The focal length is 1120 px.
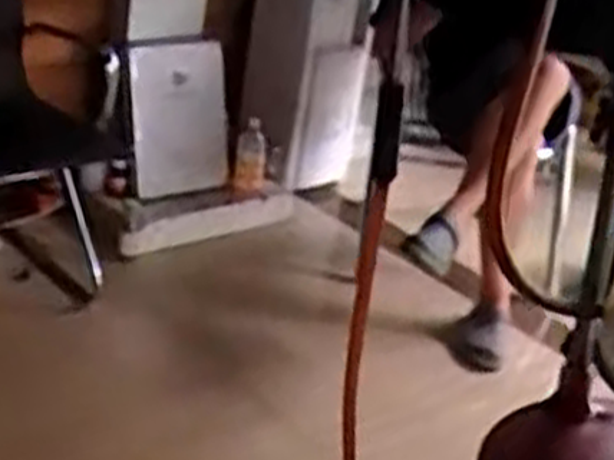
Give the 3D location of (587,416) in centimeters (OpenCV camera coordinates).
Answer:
(32.8, 21.8, 134.6)

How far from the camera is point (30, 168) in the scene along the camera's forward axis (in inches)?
98.11

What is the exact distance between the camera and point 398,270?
9.774ft

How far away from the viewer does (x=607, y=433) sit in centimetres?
131.9

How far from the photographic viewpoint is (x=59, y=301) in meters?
2.886

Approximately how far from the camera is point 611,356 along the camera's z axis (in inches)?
46.59

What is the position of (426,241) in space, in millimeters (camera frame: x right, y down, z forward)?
(313, 29, 2973)

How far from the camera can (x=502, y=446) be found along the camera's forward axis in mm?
1300

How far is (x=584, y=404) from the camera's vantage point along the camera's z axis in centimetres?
134.9

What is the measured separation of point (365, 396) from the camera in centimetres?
267.4

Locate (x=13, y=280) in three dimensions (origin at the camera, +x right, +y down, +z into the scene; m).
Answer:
(-0.760, 0.130, 2.885)

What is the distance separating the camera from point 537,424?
4.320 ft
